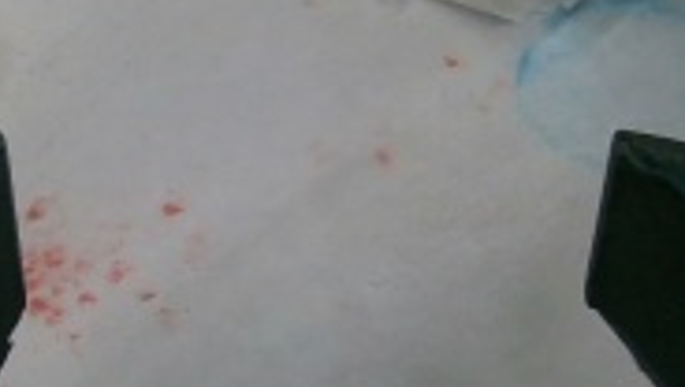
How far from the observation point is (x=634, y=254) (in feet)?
0.32

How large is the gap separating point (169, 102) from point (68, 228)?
0.128 ft

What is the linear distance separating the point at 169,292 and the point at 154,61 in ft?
0.22

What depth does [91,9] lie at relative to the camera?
8.45 inches

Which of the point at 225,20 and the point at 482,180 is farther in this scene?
the point at 225,20

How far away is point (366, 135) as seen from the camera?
0.17 m

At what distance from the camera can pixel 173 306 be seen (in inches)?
6.13

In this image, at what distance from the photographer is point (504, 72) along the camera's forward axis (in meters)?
0.18

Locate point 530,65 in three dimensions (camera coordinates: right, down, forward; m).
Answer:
(0.040, -0.027, 0.179)

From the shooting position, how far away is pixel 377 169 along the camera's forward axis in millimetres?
169

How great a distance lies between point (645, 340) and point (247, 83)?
116mm

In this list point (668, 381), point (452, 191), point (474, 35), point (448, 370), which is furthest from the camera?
point (474, 35)

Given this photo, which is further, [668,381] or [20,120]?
[20,120]

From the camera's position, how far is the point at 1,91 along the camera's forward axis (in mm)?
201

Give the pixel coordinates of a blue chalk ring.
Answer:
(642,68)

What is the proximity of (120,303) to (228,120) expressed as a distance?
0.05 m

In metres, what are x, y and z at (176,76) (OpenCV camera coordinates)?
(-0.040, -0.028, 0.194)

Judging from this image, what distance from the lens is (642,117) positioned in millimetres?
167
